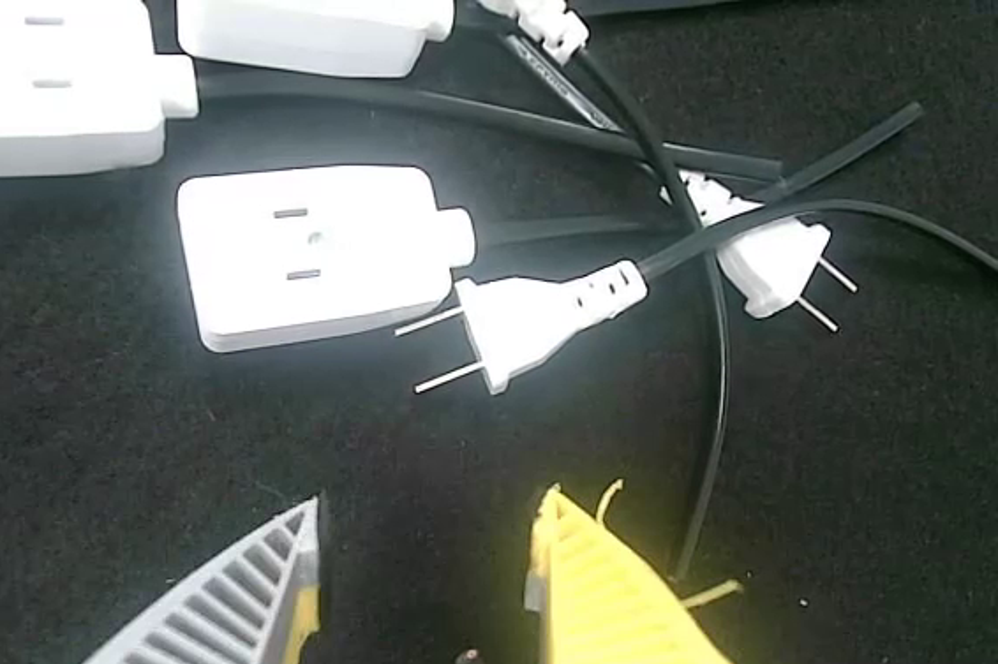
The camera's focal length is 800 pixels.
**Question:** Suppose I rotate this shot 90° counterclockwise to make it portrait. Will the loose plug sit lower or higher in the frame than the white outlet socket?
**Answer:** higher

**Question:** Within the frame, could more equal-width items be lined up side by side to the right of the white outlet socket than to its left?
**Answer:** yes

